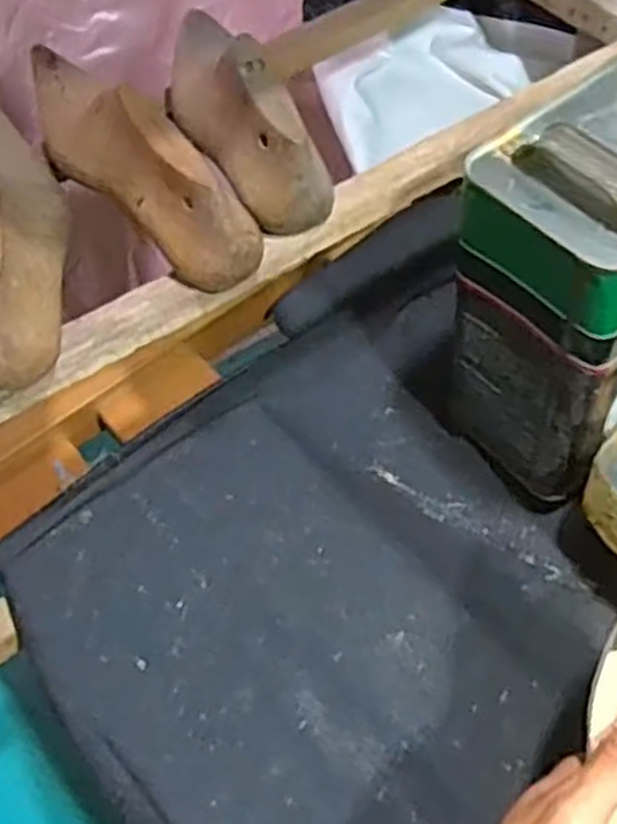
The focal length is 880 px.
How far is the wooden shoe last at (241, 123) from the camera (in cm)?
54.5
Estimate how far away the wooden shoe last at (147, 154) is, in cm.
53.7
